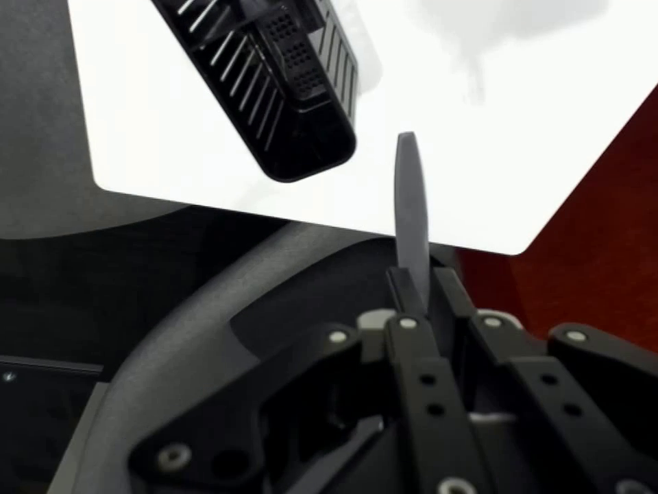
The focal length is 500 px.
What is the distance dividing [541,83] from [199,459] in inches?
14.99

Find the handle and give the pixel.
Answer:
(412, 206)

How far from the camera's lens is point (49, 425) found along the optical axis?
2.053 metres

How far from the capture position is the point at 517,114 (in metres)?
0.396

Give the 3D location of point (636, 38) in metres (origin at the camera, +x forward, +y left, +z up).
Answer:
(0.354, -0.215, 0.146)

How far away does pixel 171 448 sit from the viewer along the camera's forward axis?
86 mm

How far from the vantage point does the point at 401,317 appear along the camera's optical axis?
131 millimetres

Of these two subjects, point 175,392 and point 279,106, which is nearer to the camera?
point 279,106

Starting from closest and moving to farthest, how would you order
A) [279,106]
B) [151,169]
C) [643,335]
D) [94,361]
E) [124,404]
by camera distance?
[279,106]
[151,169]
[643,335]
[124,404]
[94,361]

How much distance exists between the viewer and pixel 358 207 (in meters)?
0.463

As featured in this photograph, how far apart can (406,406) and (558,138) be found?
37.9cm

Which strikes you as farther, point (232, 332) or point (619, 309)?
point (232, 332)

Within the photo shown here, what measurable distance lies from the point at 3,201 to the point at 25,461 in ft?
6.553

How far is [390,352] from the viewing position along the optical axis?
11.5 centimetres

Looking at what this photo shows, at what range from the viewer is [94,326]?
1.642 m

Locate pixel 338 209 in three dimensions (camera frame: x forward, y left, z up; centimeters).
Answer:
(46.5, -0.8, 3.5)

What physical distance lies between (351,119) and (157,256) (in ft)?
4.003

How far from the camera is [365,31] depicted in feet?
1.179
